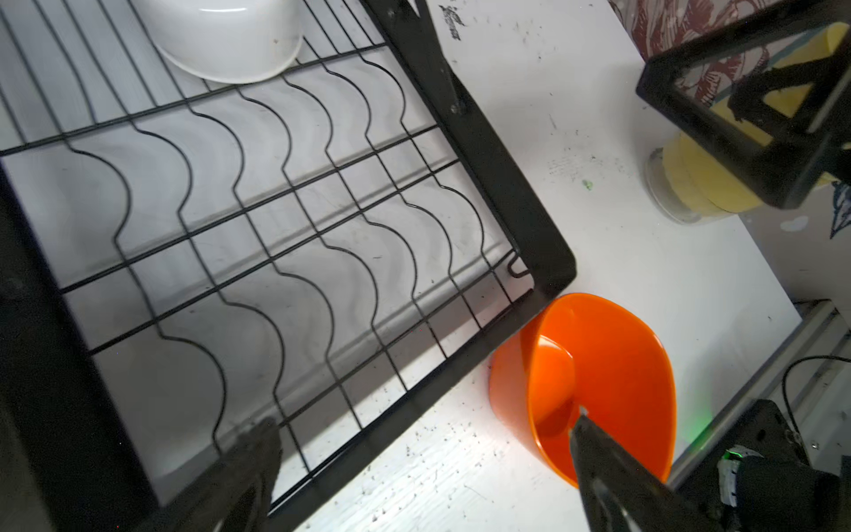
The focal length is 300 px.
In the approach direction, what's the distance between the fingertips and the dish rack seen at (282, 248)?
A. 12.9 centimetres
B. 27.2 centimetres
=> A.
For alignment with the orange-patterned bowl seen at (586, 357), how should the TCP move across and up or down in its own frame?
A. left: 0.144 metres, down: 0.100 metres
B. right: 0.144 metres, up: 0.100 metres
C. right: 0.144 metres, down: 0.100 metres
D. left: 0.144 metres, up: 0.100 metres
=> C.
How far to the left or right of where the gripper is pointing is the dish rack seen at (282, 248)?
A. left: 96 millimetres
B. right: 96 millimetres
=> A.
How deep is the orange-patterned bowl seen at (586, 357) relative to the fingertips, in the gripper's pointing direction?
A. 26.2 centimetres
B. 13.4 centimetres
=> B.
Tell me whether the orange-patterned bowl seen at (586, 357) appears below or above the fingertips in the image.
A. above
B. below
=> A.
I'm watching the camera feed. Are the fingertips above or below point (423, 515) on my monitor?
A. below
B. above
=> B.
